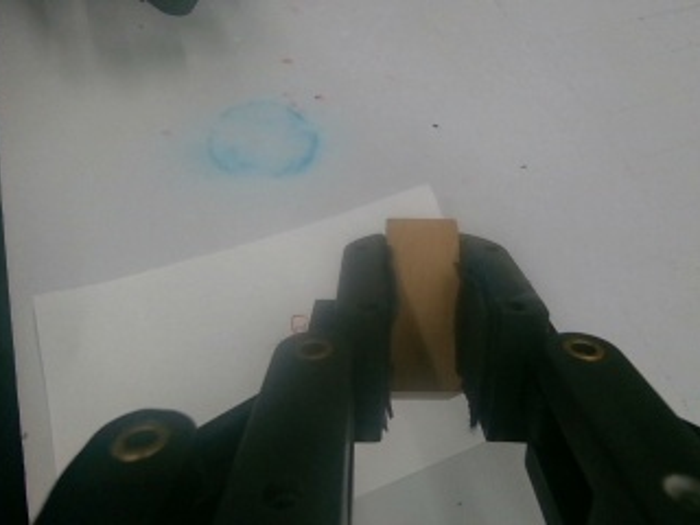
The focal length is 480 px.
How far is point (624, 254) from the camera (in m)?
0.20
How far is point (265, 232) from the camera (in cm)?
19.0
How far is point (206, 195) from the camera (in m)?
0.20
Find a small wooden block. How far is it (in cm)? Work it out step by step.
Position in the image: (423, 239)
Endpoints: (423, 219), (425, 389)
Size in the image = √((425 − 423)² + (389 − 219)²) = 170 px
Real size ≈ 3.6 cm
Depth = focal length × real size / size in the image = 480 × 3.6 / 170 = 10.2 cm
